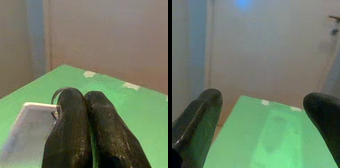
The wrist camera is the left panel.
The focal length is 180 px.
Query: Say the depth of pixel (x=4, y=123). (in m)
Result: 0.353 m from the camera.
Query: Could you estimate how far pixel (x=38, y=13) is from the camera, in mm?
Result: It's roughly 879 mm from the lens.
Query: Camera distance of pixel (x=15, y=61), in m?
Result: It's 0.861 m away.
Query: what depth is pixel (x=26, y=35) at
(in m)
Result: That's 0.919 m.
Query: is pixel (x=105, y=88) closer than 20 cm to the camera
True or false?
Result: false
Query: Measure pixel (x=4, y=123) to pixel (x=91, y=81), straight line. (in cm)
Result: Approximately 25.5 cm.
